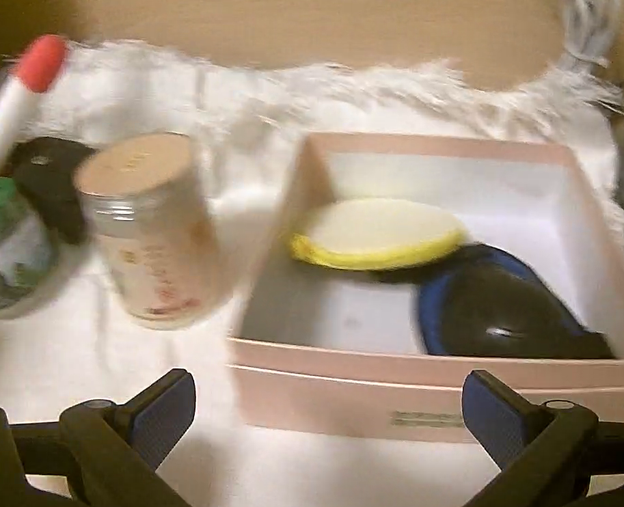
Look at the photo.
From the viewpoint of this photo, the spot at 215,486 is 22.8 centimeters away.
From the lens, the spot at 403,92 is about 37.5 centimeters away.
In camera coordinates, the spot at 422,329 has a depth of 29.3 centimeters.
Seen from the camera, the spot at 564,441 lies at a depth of 7.5 centimeters.
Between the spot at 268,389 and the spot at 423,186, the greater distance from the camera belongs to the spot at 423,186.
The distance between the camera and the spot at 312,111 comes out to 38.7 centimeters.
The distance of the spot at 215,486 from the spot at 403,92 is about 30.4 centimeters.
